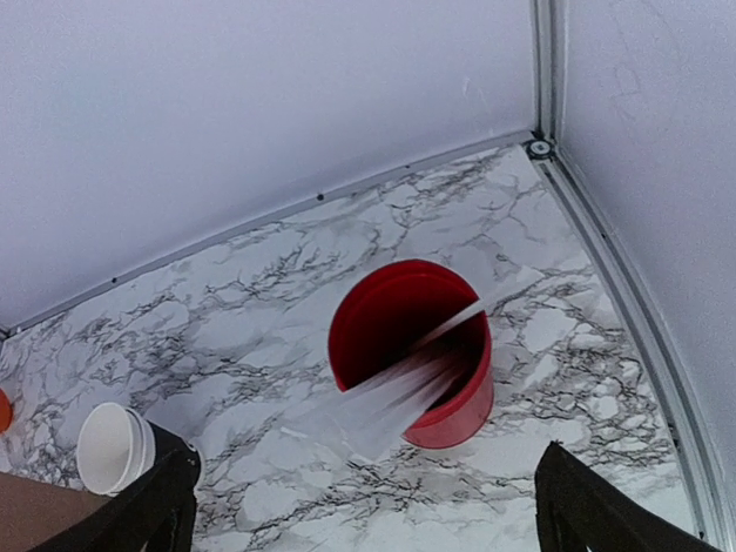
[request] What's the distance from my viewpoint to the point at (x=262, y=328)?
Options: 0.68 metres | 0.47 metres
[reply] 0.47 metres
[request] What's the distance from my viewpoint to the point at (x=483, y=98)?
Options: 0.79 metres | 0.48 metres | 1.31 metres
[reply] 0.48 metres
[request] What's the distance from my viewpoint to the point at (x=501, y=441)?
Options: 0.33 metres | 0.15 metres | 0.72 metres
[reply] 0.33 metres
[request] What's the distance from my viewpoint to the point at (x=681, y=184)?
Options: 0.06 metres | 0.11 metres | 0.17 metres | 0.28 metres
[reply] 0.28 metres
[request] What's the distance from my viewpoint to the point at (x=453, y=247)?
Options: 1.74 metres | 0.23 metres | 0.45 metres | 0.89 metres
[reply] 0.45 metres
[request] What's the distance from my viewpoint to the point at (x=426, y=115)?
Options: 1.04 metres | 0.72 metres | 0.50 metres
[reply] 0.50 metres
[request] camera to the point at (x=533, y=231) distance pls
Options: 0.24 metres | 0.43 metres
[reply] 0.43 metres
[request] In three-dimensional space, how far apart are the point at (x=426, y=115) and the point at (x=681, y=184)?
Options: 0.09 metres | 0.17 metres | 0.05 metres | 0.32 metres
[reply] 0.32 metres
